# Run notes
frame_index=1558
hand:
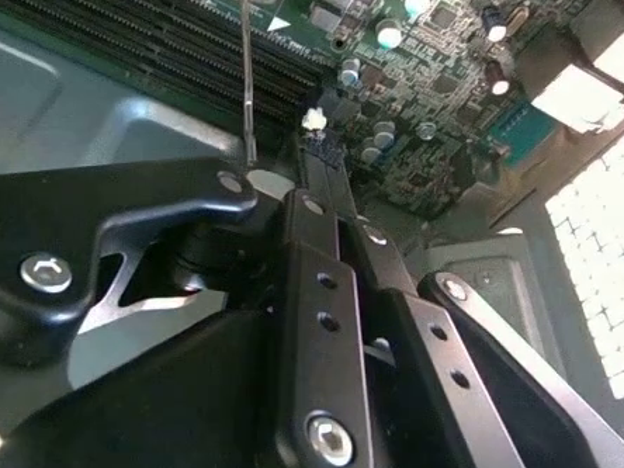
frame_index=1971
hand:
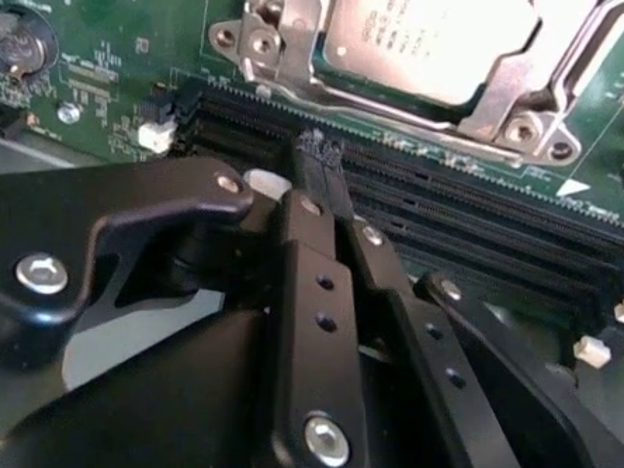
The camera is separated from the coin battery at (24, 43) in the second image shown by 0.16 m.
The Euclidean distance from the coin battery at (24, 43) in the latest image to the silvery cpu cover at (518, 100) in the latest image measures 0.14 m.
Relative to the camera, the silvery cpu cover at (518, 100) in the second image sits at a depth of 0.14 m.
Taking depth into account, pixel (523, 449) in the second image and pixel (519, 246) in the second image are 0.08 m apart.
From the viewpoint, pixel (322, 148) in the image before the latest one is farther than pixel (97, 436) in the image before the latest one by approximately 0.10 m.
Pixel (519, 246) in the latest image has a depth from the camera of 0.17 m.
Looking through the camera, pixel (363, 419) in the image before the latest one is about 0.07 m away.
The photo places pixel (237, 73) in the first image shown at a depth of 0.21 m.
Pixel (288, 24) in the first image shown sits 0.20 m from the camera.
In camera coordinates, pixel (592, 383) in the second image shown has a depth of 0.19 m.
